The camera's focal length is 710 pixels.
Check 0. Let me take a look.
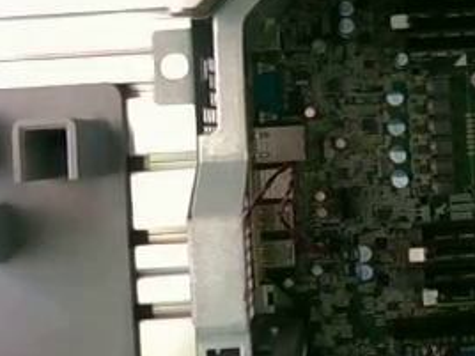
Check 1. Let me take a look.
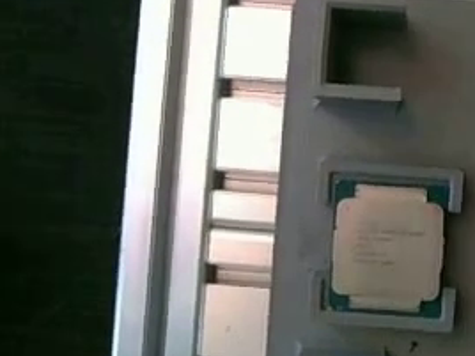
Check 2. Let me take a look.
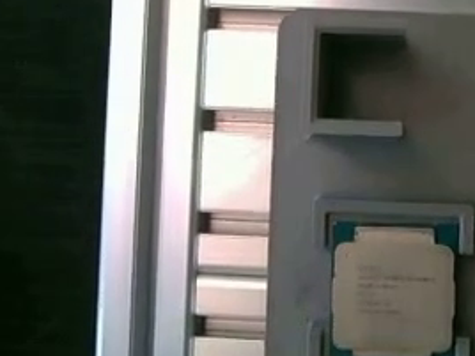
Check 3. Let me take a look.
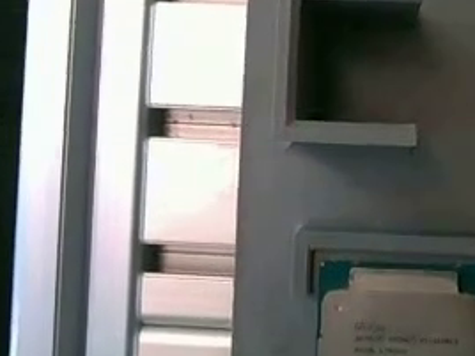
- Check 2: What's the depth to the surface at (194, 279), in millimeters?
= 284
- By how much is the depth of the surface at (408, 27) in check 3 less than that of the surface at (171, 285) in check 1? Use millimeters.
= 128
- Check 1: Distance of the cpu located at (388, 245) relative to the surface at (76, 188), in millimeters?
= 986
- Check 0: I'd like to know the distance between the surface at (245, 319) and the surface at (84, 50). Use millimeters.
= 227
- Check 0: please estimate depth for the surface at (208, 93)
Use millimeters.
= 229
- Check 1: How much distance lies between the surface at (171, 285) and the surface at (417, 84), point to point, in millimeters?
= 136
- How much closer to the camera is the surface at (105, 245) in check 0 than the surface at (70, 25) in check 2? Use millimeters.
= 771
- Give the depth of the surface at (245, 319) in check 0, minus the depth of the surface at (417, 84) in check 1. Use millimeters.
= -68
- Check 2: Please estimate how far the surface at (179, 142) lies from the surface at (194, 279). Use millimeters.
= 53
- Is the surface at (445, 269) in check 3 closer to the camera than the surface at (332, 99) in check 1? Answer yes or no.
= Yes
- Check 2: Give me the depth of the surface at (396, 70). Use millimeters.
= 256
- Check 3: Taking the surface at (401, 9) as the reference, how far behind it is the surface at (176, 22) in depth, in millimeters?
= 43
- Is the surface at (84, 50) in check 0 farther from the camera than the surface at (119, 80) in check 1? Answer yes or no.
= No
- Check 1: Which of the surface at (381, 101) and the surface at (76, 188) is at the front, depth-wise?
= surface at (381, 101)
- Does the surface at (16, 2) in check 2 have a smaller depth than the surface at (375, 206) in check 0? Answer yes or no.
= No
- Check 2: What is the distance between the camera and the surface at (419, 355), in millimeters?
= 249
